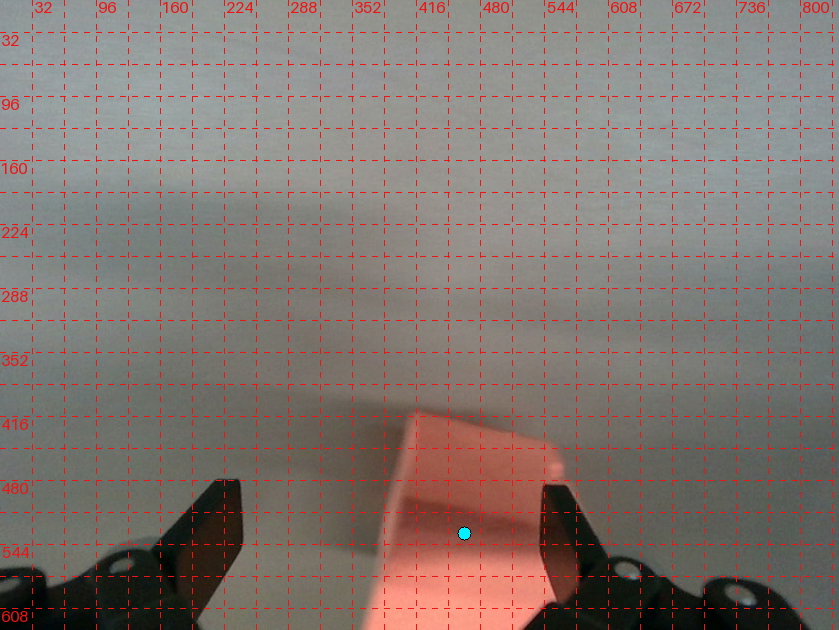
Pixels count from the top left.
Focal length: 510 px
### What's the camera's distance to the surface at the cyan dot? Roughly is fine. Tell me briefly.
Estimated at 15 centimeters.

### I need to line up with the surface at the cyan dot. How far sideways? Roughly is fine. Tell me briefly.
2 centimeters to the right, more or less.

